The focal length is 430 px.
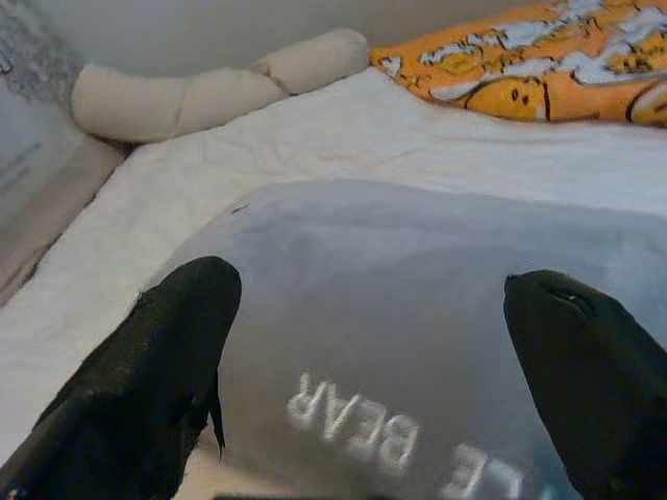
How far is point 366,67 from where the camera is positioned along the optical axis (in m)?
1.10

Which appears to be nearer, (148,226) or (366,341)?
(366,341)

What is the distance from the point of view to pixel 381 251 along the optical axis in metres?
0.23

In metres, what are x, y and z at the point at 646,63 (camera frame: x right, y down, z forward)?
(0.419, -0.255, 0.569)

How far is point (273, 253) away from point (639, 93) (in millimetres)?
522

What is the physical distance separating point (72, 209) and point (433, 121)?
28.89 inches

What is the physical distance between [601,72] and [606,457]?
68.5cm

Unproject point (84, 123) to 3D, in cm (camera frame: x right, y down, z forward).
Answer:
(-61.3, -31.7, 104.0)

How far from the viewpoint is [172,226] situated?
70.2 cm

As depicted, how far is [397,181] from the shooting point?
609 mm

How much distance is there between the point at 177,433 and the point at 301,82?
3.635ft

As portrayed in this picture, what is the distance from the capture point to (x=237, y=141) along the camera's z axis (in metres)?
0.93

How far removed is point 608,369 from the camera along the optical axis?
0.216 ft

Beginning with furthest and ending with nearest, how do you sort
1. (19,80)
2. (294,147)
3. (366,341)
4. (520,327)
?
1. (19,80)
2. (294,147)
3. (366,341)
4. (520,327)

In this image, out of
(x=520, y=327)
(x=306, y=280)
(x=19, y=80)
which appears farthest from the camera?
(x=19, y=80)

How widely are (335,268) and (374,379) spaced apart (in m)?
0.07

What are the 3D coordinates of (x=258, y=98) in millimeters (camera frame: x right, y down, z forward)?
(-193, -389, 1073)

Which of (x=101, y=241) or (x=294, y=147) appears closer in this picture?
(x=101, y=241)

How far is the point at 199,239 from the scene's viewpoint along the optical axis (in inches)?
12.92

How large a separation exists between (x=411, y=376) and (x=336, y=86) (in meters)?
0.96

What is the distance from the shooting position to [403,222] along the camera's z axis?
249 millimetres

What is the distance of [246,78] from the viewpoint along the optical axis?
1.08 meters

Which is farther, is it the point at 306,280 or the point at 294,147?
the point at 294,147
